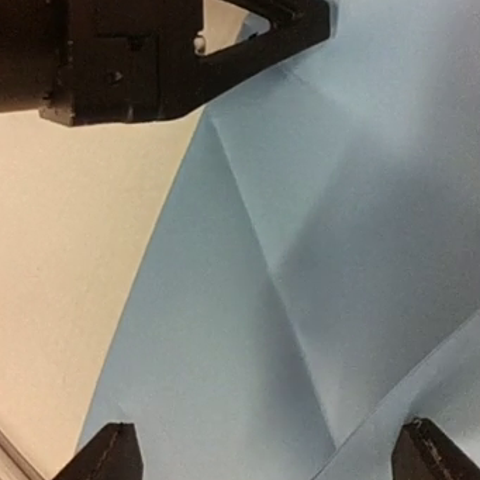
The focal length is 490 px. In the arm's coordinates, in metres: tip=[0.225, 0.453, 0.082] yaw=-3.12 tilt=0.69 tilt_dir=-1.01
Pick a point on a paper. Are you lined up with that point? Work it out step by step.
Paper: at (365, 189)
Going straight down, the gripper lands at: (360, 366)
Offset right in the image ~ 0.002 m
Offset up in the image ~ 0.065 m
Image right, in the arm's axes = (cos(yaw), sin(yaw)) = (cos(-3.12), sin(-3.12)) = (-1.000, -0.022)
Image up, in the arm's axes = (-sin(yaw), cos(yaw)) = (0.022, -1.000)
Move = offset right * image right + offset up * image up = 0.002 * (-1.000, -0.022) + 0.065 * (0.022, -1.000) = (-0.001, -0.065) m
Goal = tip + move = (0.225, 0.453) + (-0.001, -0.065) = (0.224, 0.388) m
Length of the move = sqrt((-0.001)**2 + (-0.065)**2) = 0.065 m
Lined up (within 0.02 m)? 0.065 >= 0.02, so no
